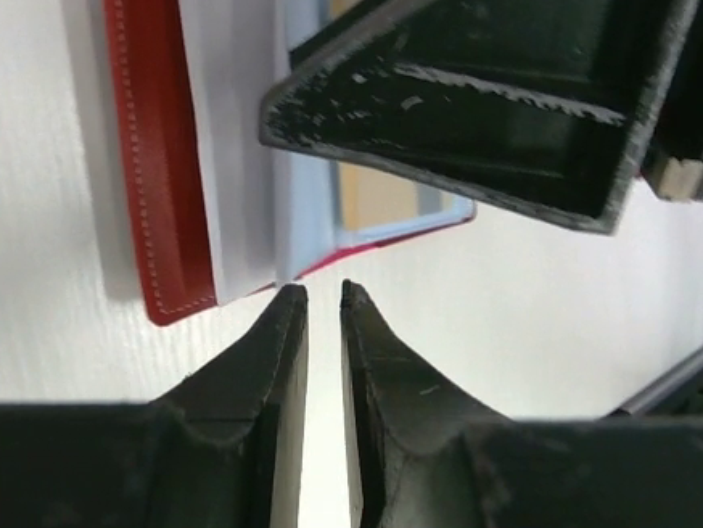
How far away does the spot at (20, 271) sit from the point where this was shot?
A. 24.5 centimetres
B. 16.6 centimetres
B
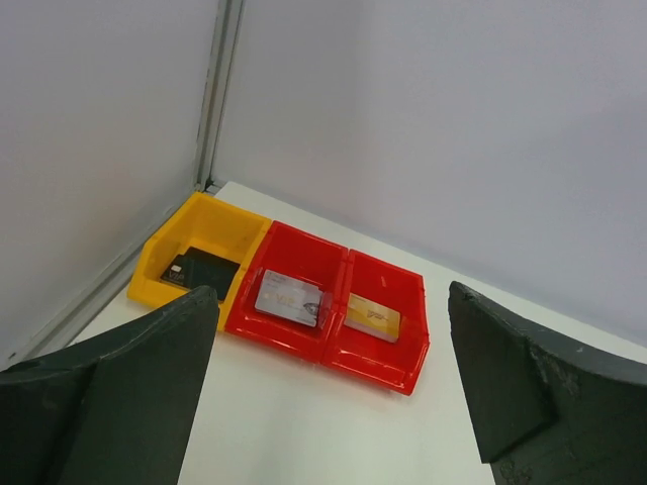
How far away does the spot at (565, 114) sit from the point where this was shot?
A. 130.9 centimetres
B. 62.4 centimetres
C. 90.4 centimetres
B
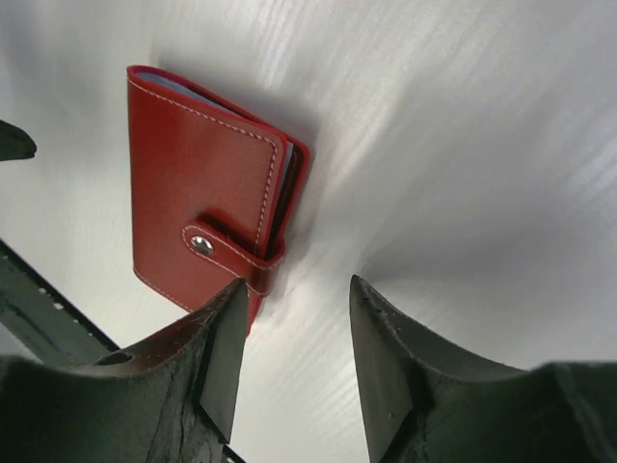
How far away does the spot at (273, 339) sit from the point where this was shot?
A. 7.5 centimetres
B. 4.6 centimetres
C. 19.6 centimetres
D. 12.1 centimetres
C
